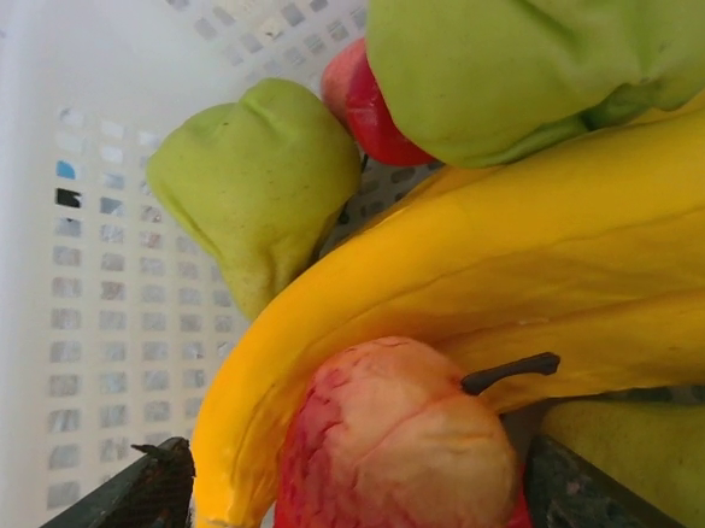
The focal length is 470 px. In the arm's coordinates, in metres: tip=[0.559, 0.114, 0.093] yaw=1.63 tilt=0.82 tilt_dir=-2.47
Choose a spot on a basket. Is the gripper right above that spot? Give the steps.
Basket: at (31, 301)
Going straight down, the gripper lands at: (359, 462)
Gap right in the image ≈ -0.106 m
Gap up in the image ≈ 0.039 m
Image right, in the arm's axes = (cos(yaw), sin(yaw)) = (cos(1.63), sin(1.63)) = (-0.059, 0.998)
Image up, in the arm's axes = (-sin(yaw), cos(yaw)) = (-0.998, -0.059)
Move = gap right × image right + gap up × image up = -0.106 × (-0.059, 0.998) + 0.039 × (-0.998, -0.059) = (-0.033, -0.108) m
Target = tip + move = (0.559, 0.114) + (-0.033, -0.108) = (0.526, 0.006) m
Length of the move = √((-0.033)² + (-0.108)²) = 0.113 m
Lined up (within 0.02 m)? 0.113 ≥ 0.02, so no
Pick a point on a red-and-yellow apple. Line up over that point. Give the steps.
Red-and-yellow apple: at (393, 470)
Going straight down, the gripper lands at: (359, 462)
Gap right in the image ≈ 0.011 m
Gap up in the image ≈ 0.000 m
Image right, in the arm's axes = (cos(yaw), sin(yaw)) = (cos(1.63), sin(1.63)) = (-0.059, 0.998)
Image up, in the arm's axes = (-sin(yaw), cos(yaw)) = (-0.998, -0.059)
Move = gap right × image right + gap up × image up = 0.011 × (-0.059, 0.998) + 0.000 × (-0.998, -0.059) = (-0.001, 0.011) m
Target = tip + move = (0.559, 0.114) + (-0.001, 0.011) = (0.558, 0.125) m
Length of the move = √((-0.001)² + 0.011²) = 0.011 m
Lined up before moving (within 0.02 m)? 0.011 < 0.02, so yes
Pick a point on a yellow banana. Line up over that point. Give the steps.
Yellow banana: at (501, 241)
Going straight down, the gripper lands at: (359, 462)
Gap right in the image ≈ 0.029 m
Gap up in the image ≈ 0.043 m
Image right, in the arm's axes = (cos(yaw), sin(yaw)) = (cos(1.63), sin(1.63)) = (-0.059, 0.998)
Image up, in the arm's axes = (-sin(yaw), cos(yaw)) = (-0.998, -0.059)
Move = gap right × image right + gap up × image up = 0.029 × (-0.059, 0.998) + 0.043 × (-0.998, -0.059) = (-0.045, 0.026) m
Target = tip + move = (0.559, 0.114) + (-0.045, 0.026) = (0.514, 0.140) m
Length of the move = √((-0.045)² + 0.026²) = 0.052 m
Lined up before moving (within 0.02 m)? 0.052 ≥ 0.02, so no
